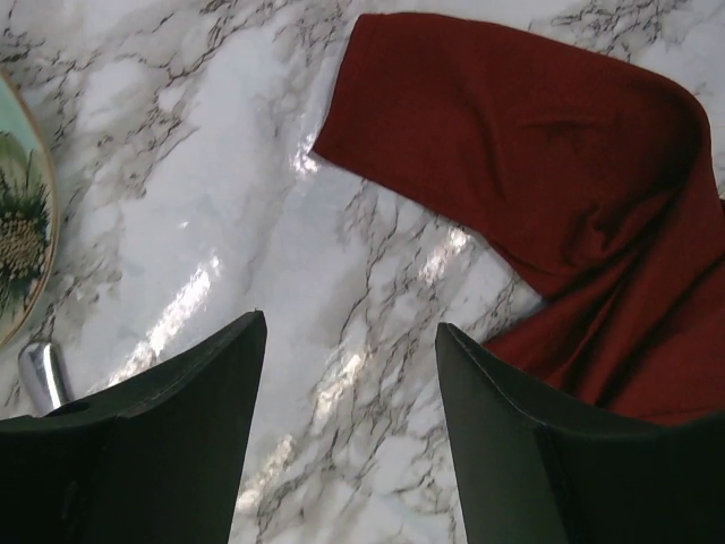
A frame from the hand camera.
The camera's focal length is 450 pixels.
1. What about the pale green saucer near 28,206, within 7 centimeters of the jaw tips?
No
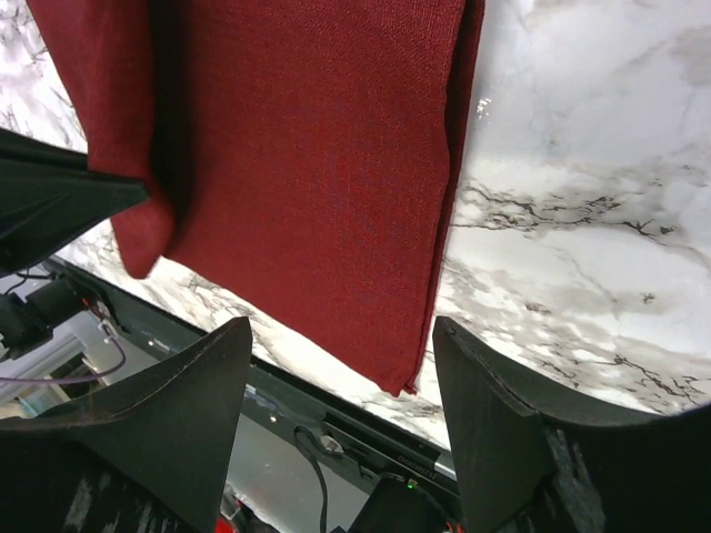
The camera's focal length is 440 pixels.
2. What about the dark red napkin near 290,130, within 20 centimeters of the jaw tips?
Yes
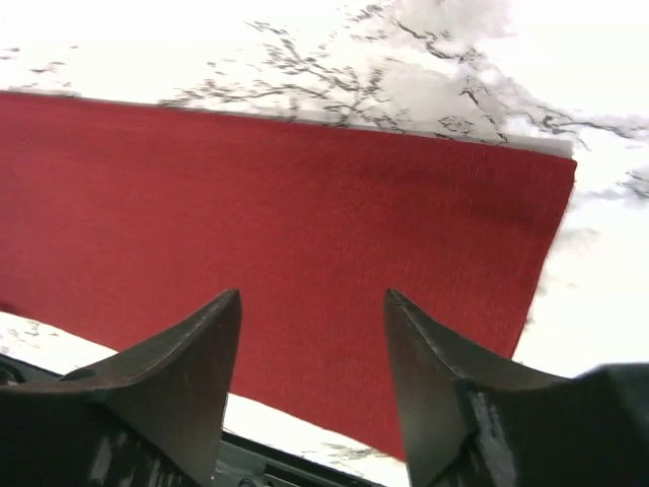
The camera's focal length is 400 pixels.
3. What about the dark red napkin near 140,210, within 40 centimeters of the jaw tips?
Yes
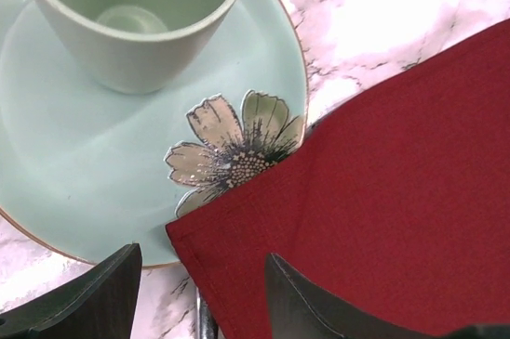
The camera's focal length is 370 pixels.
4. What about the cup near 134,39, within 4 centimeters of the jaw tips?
No
